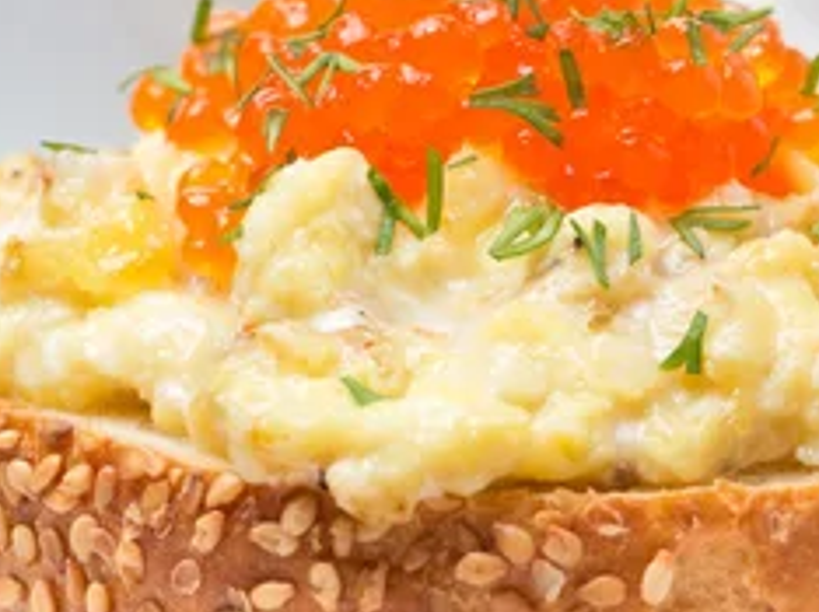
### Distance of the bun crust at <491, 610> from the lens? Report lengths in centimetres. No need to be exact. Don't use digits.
thirty-nine centimetres

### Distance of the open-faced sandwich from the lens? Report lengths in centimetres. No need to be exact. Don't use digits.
thirty-nine centimetres

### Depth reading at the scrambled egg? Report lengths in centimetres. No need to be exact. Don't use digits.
thirty-nine centimetres

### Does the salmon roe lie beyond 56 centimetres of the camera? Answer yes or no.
no

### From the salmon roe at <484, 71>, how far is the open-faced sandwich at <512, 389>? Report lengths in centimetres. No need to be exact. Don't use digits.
three centimetres

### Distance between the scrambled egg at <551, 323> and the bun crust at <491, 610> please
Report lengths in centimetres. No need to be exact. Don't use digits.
two centimetres

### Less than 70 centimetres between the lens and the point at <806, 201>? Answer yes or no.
yes

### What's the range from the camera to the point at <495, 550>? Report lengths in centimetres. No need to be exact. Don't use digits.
thirty-nine centimetres

